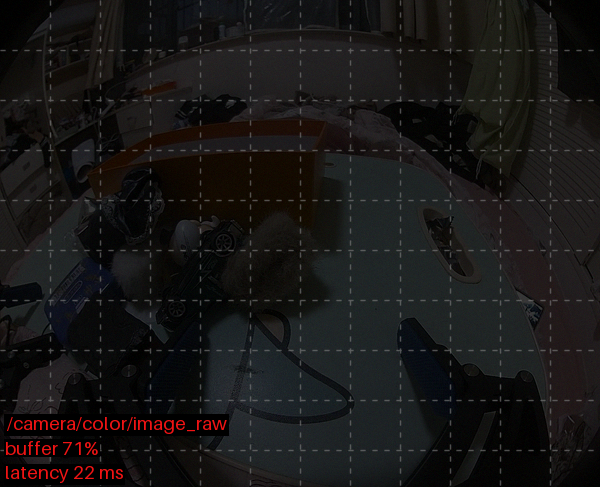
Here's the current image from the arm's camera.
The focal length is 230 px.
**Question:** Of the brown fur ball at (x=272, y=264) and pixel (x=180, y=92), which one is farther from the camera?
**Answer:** pixel (x=180, y=92)

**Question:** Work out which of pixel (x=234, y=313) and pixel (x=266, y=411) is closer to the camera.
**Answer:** pixel (x=266, y=411)

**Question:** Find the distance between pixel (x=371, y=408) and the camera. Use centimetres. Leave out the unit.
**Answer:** 8.5

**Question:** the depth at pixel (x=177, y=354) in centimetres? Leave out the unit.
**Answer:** 7.9

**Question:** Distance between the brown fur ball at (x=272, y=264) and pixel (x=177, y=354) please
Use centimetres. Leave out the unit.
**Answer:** 6.1

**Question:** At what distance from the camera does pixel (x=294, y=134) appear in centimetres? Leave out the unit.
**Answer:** 23.2

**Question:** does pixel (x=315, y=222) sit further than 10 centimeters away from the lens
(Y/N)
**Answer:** Y

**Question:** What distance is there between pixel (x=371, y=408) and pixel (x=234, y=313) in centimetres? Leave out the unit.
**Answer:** 8.9

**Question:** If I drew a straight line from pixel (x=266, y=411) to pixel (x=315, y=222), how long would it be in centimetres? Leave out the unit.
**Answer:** 14.4

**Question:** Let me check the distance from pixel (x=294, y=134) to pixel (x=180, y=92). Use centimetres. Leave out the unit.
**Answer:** 151.4

